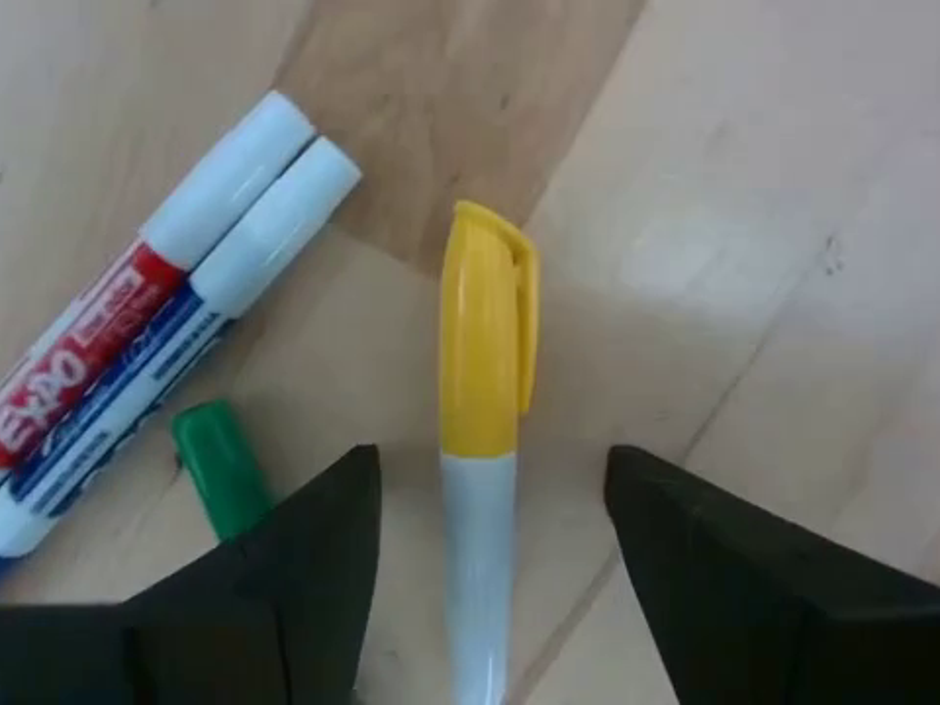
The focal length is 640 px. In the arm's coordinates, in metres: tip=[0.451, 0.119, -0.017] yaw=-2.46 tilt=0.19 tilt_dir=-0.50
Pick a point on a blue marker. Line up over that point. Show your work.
Blue marker: pixel (143, 400)
Going straight down, the gripper lands at: (498, 463)
Offset right in the image ≈ -0.055 m
Offset up in the image ≈ 0.013 m
Image right, in the arm's axes = (cos(yaw), sin(yaw)) = (cos(-2.46), sin(-2.46)) = (-0.777, -0.630)
Image up, in the arm's axes = (-sin(yaw), cos(yaw)) = (0.630, -0.777)
Move = offset right × image right + offset up × image up = -0.055 × (-0.777, -0.630) + 0.013 × (0.630, -0.777) = (0.051, 0.025) m
New position = tip + move = (0.451, 0.119) + (0.051, 0.025) = (0.502, 0.144) m
Length of the move = √(0.051² + 0.025²) = 0.057 m
Lined up before the move (within 0.02 m)? 0.057 ≥ 0.02, so no
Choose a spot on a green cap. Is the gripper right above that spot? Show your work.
Green cap: pixel (218, 467)
Going straight down, the gripper lands at: (498, 463)
Offset right in the image ≈ -0.044 m
Offset up in the image ≈ 0.002 m
Image right, in the arm's axes = (cos(yaw), sin(yaw)) = (cos(-2.46), sin(-2.46)) = (-0.777, -0.630)
Image up, in the arm's axes = (-sin(yaw), cos(yaw)) = (0.630, -0.777)
Move = offset right × image right + offset up × image up = -0.044 × (-0.777, -0.630) + 0.002 × (0.630, -0.777) = (0.035, 0.026) m
New position = tip + move = (0.451, 0.119) + (0.035, 0.026) = (0.486, 0.145) m
Length of the move = √(0.035² + 0.026²) = 0.044 m
Lined up (within 0.02 m)? 0.044 ≥ 0.02, so no
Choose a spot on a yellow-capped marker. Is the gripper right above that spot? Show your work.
Yellow-capped marker: pixel (482, 410)
Going straight down, the gripper lands at: (498, 463)
Offset right in the image ≈ -0.004 m
Offset up in the image ≈ 0.013 m
Image right, in the arm's axes = (cos(yaw), sin(yaw)) = (cos(-2.46), sin(-2.46)) = (-0.777, -0.630)
Image up, in the arm's axes = (-sin(yaw), cos(yaw)) = (0.630, -0.777)
Move = offset right × image right + offset up × image up = -0.004 × (-0.777, -0.630) + 0.013 × (0.630, -0.777) = (0.011, -0.008) m
New position = tip + move = (0.451, 0.119) + (0.011, -0.008) = (0.462, 0.111) m
Length of the move = √(0.011² + (-0.008)²) = 0.014 m
Lined up (within 0.02 m)? 0.014 < 0.02, so yes
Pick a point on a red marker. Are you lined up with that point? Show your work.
Red marker: pixel (71, 361)
Going straight down, the gripper lands at: (498, 463)
Offset right in the image ≈ -0.065 m
Offset up in the image ≈ 0.020 m
Image right, in the arm's axes = (cos(yaw), sin(yaw)) = (cos(-2.46), sin(-2.46)) = (-0.777, -0.630)
Image up, in the arm's axes = (-sin(yaw), cos(yaw)) = (0.630, -0.777)
Move = offset right × image right + offset up × image up = -0.065 × (-0.777, -0.630) + 0.020 × (0.630, -0.777) = (0.063, 0.025) m
New position = tip + move = (0.451, 0.119) + (0.063, 0.025) = (0.514, 0.144) m
Length of the move = √(0.063² + 0.025²) = 0.068 m
Lined up (within 0.02 m)? 0.068 ≥ 0.02, so no
